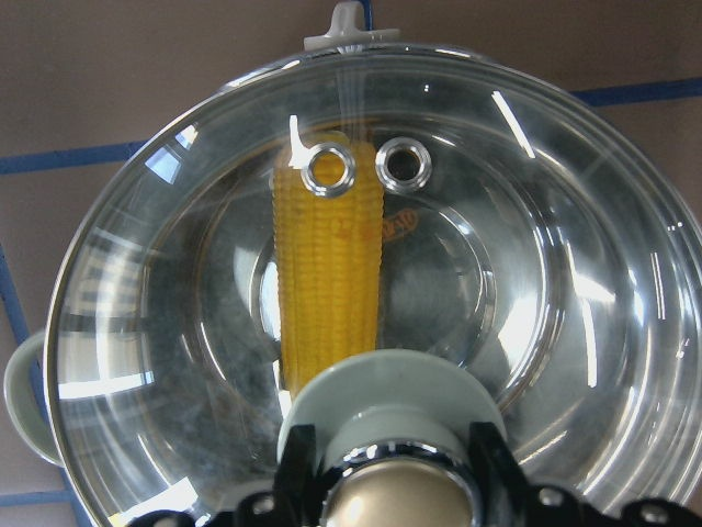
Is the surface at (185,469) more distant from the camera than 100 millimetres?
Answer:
yes
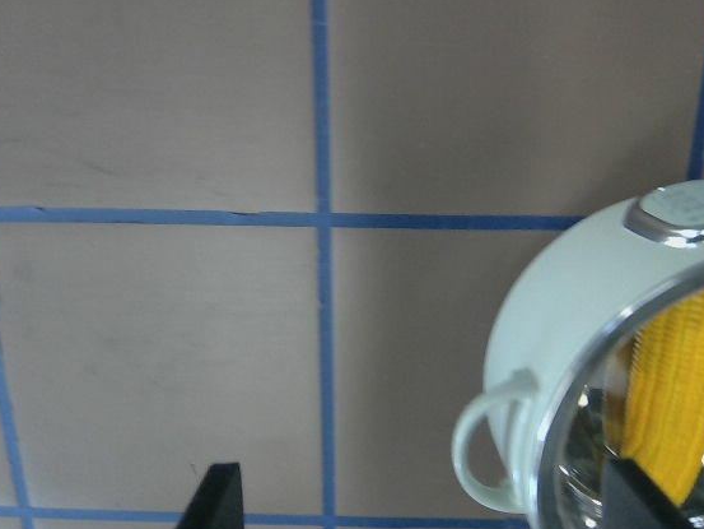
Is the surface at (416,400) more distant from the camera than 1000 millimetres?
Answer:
no
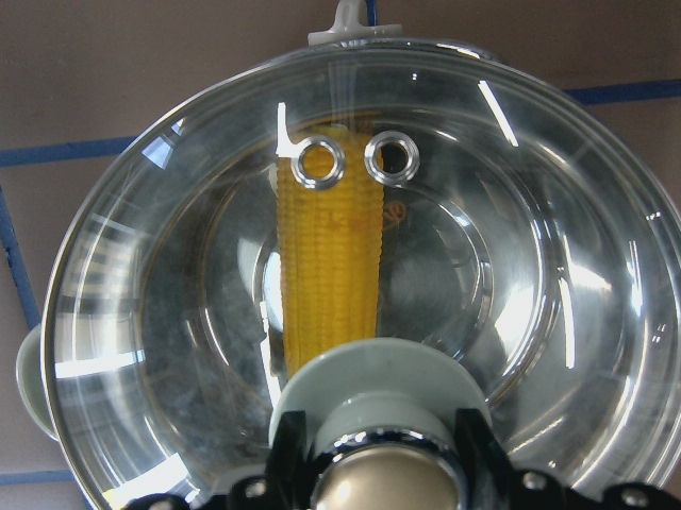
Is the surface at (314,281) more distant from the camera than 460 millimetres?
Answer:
no
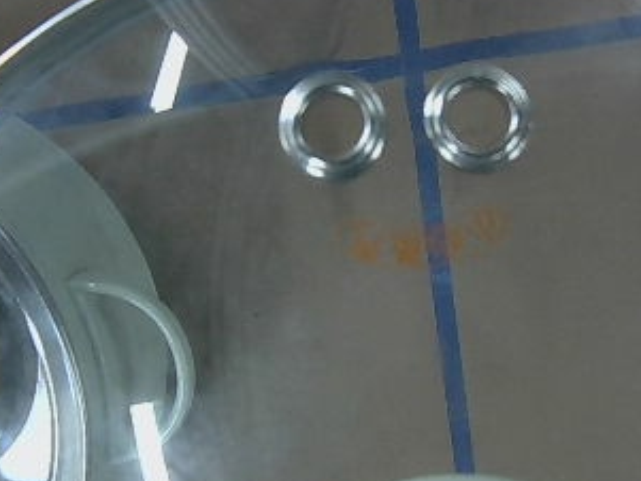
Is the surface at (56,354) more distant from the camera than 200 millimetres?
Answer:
yes
